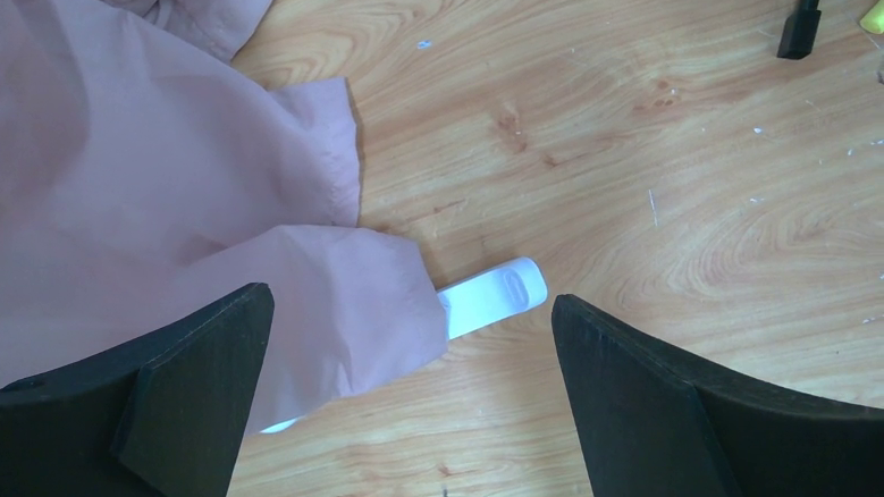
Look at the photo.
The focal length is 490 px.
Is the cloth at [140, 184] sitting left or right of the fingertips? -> left
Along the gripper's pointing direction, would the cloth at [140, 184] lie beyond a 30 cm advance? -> no
